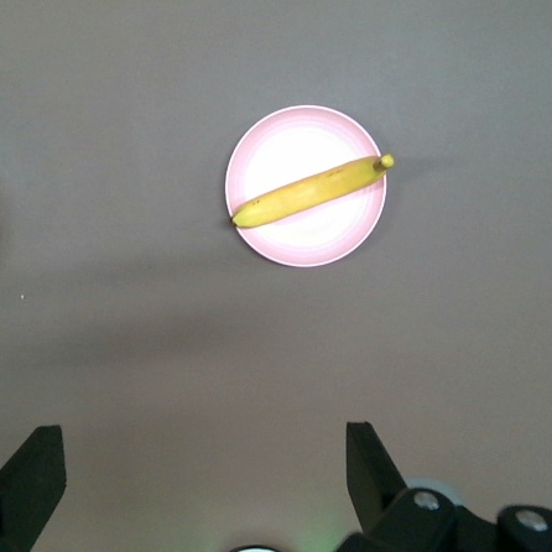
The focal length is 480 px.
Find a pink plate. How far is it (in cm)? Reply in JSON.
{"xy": [298, 142], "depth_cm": 59.9}
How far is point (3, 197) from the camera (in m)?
0.635
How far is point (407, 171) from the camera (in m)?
0.605
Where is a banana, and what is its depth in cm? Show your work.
Pixel: (334, 183)
Endpoints: (233, 220), (392, 161)
Span in the image = sqrt((392 - 233)^2 + (220 - 161)^2) = 170 px
Actual span ≈ 19.8 cm
Distance = focal length * actual span / span in the image = 480 * 19.8 / 170 = 55.9 cm
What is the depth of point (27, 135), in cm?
62.0
